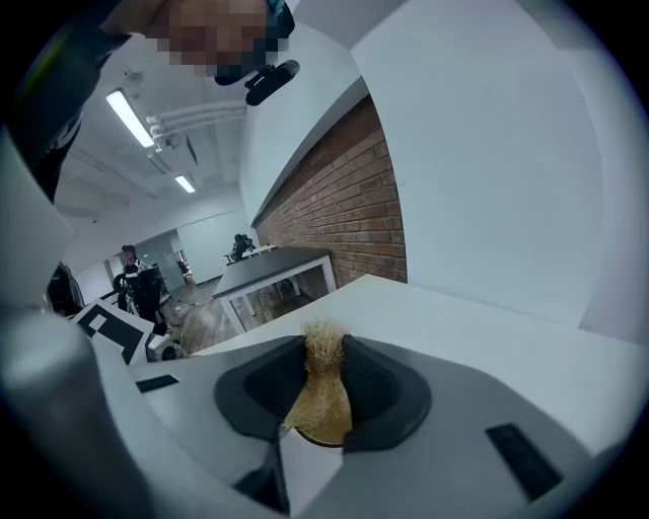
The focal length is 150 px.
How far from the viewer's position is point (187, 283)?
4173 mm

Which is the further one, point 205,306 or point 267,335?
point 205,306

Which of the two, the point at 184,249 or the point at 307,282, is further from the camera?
the point at 184,249

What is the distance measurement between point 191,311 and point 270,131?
3.176m

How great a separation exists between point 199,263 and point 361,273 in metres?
5.097

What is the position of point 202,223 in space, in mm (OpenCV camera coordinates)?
(-3678, -1057, 3790)

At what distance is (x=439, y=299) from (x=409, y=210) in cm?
21.0

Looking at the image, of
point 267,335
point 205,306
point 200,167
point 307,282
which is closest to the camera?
point 267,335

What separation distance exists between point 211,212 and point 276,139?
4285 mm

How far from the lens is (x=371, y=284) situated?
0.427m

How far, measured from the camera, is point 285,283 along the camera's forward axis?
264.2 cm

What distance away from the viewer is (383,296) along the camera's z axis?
35.5cm

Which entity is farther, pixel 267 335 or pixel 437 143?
pixel 267 335

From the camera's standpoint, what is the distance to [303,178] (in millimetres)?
1055

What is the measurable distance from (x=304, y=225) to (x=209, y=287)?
3854 millimetres

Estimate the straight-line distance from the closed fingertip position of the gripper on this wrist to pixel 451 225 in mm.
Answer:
310

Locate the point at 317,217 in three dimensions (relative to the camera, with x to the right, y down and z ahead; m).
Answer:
(-0.055, -0.296, 1.068)

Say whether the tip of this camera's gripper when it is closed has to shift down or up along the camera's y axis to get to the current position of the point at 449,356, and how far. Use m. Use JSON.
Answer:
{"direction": "down", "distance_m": 0.085}

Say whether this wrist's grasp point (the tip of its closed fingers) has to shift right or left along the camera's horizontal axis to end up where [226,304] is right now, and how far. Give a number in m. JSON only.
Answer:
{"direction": "left", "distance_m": 0.542}

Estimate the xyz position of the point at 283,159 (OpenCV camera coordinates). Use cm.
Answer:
(-28.7, -67.6, 91.7)

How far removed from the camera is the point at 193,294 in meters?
3.209

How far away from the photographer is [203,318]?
1.919 m

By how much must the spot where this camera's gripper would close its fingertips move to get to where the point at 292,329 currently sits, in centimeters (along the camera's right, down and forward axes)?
(-6.4, 10.0, 20.2)

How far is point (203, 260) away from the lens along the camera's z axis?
397.0cm

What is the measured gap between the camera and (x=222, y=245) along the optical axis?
4193mm

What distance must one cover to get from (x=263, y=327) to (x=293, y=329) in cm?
8.2

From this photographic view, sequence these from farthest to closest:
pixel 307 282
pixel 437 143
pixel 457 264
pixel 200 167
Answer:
pixel 200 167, pixel 307 282, pixel 457 264, pixel 437 143
